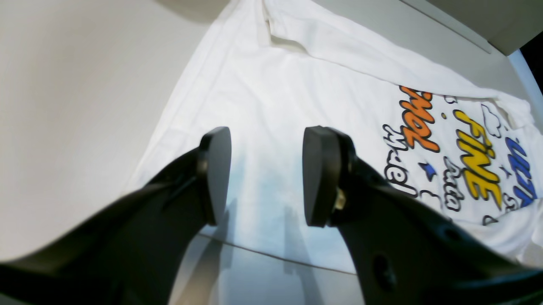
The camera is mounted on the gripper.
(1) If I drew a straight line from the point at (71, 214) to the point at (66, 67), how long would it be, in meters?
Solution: They're about 0.108 meters apart.
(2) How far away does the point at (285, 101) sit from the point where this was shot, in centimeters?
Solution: I'd say 21.6 centimeters.
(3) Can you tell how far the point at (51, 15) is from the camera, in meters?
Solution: Roughly 0.175 meters.
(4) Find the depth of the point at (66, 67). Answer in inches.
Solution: Approximately 6.5 inches.
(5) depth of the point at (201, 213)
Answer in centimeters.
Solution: The camera is 9.2 centimeters from the point at (201, 213).
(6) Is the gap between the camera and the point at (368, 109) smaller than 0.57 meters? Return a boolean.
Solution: true
